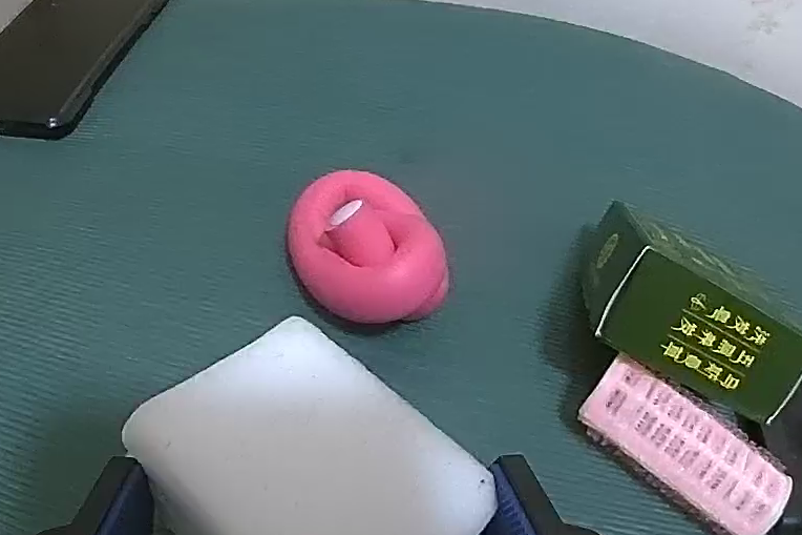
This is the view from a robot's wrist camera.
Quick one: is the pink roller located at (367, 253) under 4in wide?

yes

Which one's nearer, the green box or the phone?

the green box

